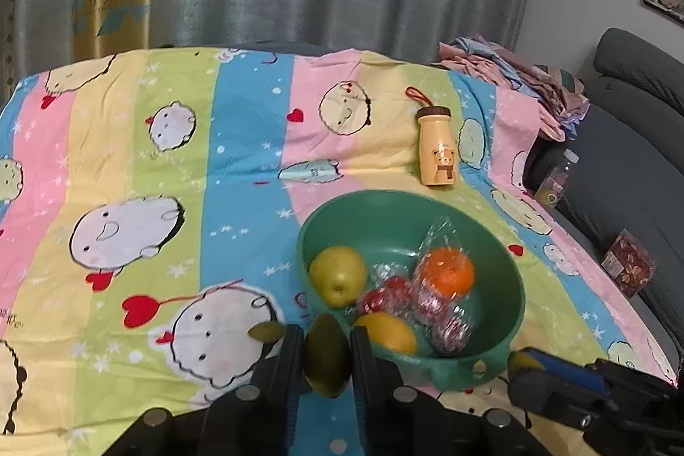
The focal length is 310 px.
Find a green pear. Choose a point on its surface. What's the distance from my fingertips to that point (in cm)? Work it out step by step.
Where the fingertips would meet: pixel (330, 337), depth ≈ 13.1 cm
Green pear: pixel (337, 275), depth ≈ 26.4 cm
Ahead = object depth - fingertip depth = 26.4 - 13.1 = 13.3 cm
Right of the fingertips ≈ 0.6 cm
Down from the fingertips ≈ -2.0 cm
Straight-line distance = √(ahead² + right² + down²) = √(13.3² + 0.6² + (-2.0)²) = 13.5 cm
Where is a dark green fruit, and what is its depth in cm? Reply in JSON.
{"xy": [327, 361], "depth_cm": 10.9}
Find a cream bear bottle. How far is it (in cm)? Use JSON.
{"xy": [437, 148], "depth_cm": 47.0}
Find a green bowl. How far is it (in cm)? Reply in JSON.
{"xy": [505, 331], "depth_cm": 21.1}
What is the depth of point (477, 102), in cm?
55.2
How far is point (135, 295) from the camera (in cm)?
26.3
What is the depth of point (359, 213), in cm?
31.9
